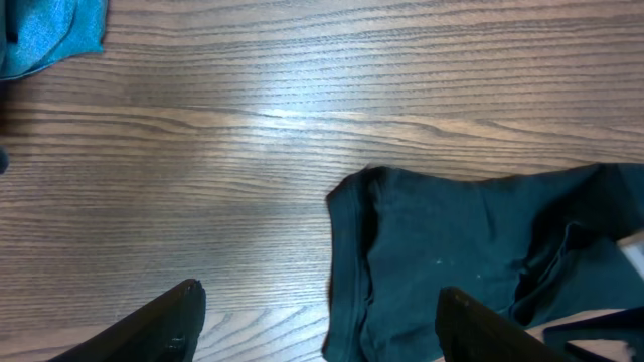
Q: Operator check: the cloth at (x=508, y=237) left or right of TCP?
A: Right
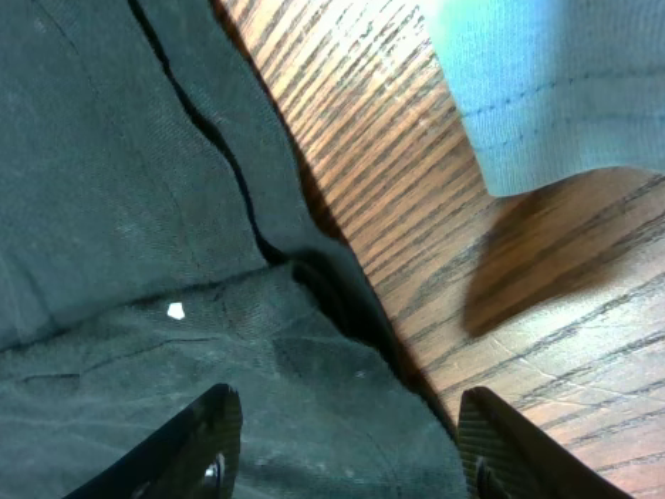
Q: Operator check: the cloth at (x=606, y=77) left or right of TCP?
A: Right
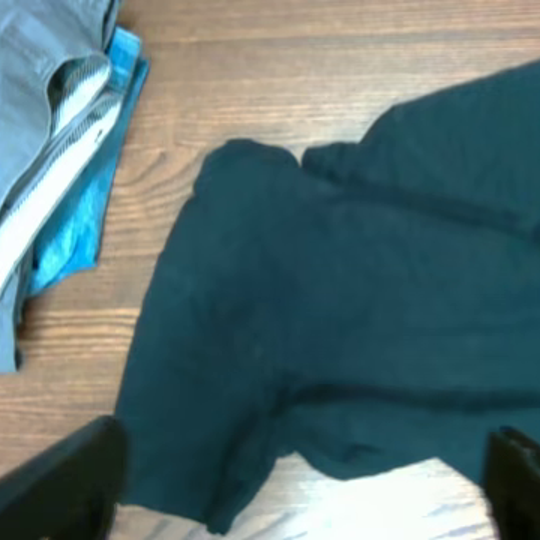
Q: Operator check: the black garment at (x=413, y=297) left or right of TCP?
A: Right
